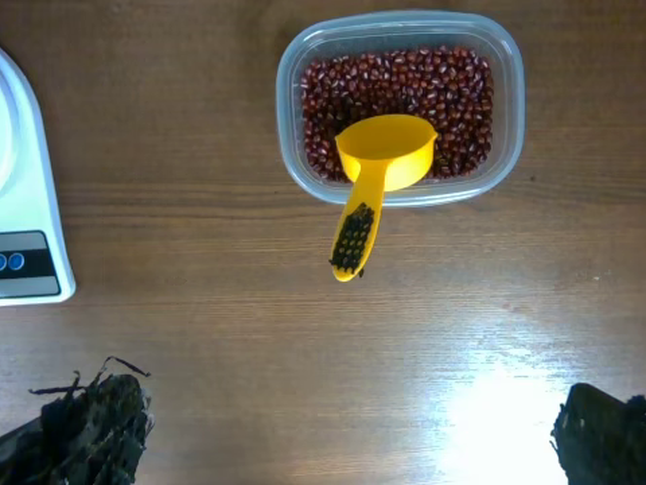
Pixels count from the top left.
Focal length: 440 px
Straight-line range from the fingertips to the yellow scoop at pixel (385, 143): 0.212 m.
Of the bowl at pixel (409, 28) and the scale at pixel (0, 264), the fingers are closer to the bowl.
